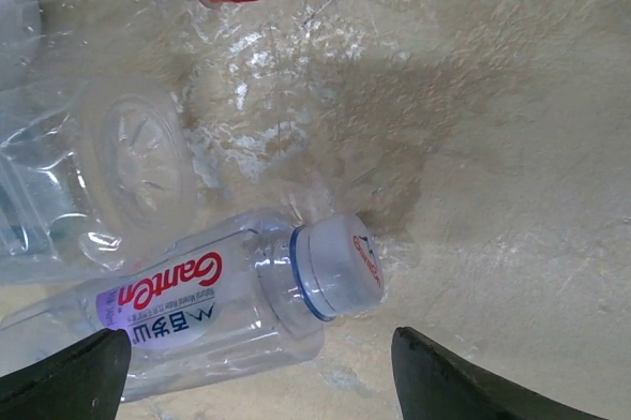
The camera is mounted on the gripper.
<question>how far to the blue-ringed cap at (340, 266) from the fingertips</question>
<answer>0.036 metres</answer>
